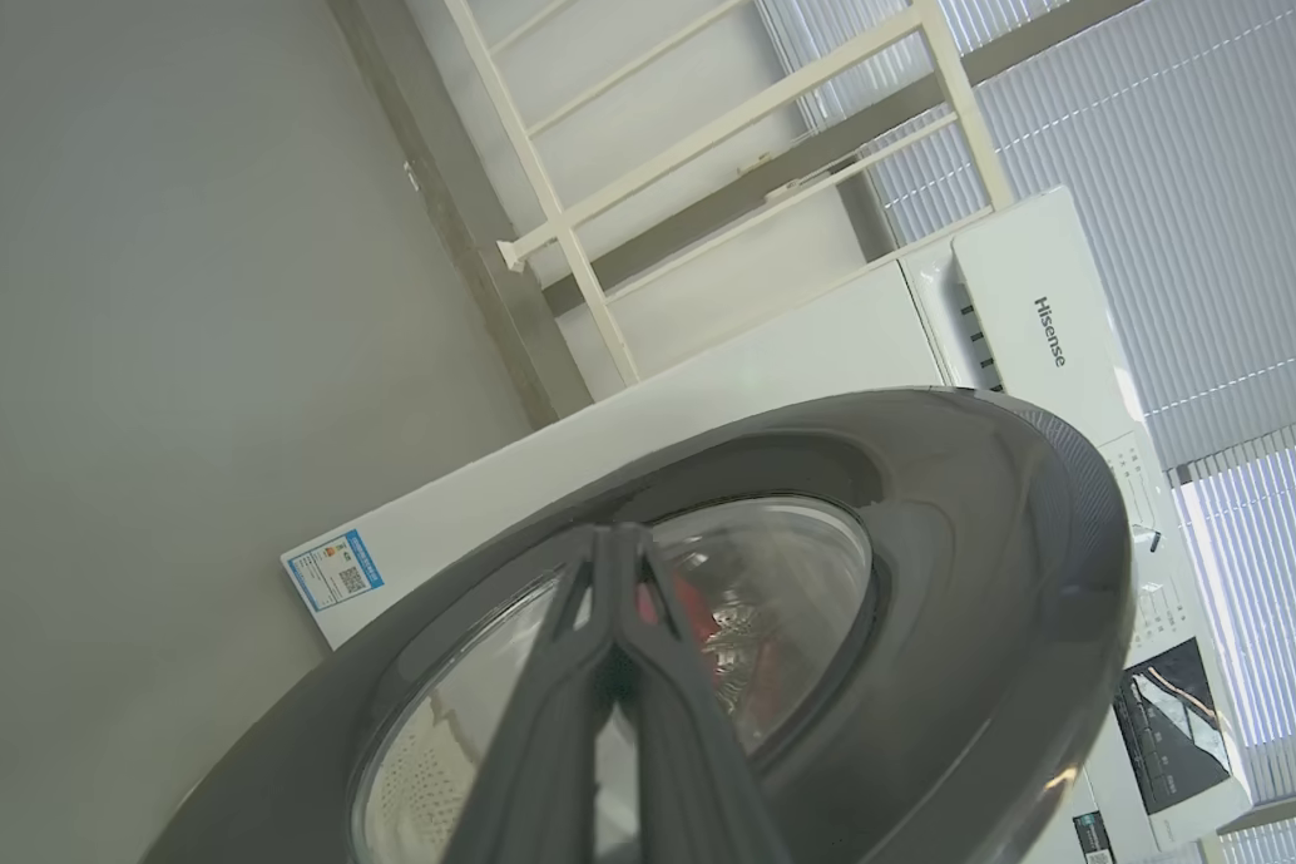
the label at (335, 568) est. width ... 63mm
